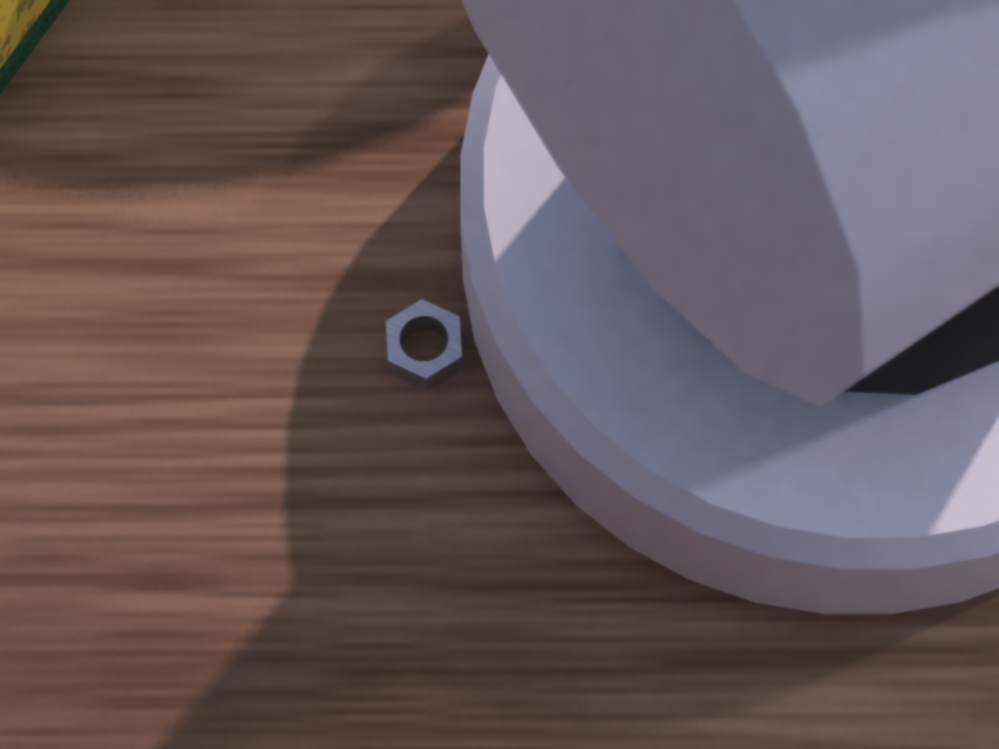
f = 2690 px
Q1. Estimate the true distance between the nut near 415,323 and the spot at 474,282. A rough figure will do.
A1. 3 centimetres.

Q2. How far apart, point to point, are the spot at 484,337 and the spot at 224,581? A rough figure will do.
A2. 6 centimetres.

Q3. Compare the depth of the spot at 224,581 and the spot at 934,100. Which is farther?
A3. The spot at 224,581.

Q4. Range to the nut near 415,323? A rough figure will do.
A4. 47 centimetres.

